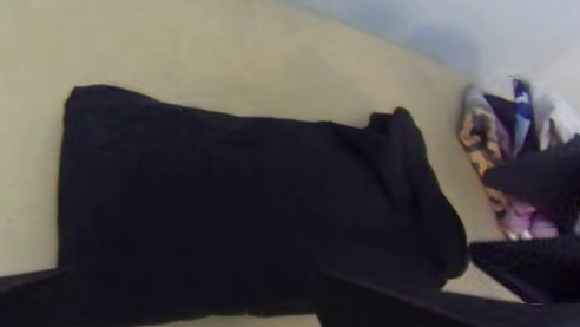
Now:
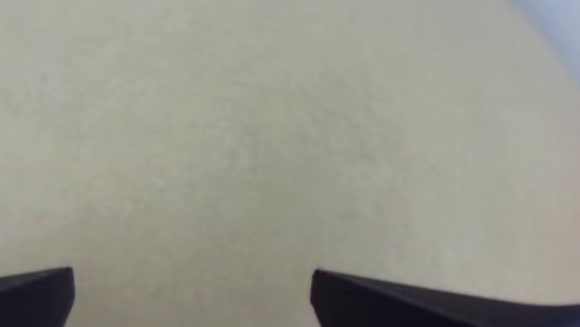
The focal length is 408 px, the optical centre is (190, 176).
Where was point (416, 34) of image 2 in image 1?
[25, 148]
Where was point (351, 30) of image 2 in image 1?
out of view
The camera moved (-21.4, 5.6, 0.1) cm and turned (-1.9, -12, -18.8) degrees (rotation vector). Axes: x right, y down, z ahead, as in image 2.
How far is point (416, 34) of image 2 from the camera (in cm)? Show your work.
In image 1: (25, 148)
Lens distortion: too large to triangulate
Depth by eye ≈ 26.3 cm
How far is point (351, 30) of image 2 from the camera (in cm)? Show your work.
In image 1: out of view, so can't triangulate
Depth by eye ≈ 23.8 cm
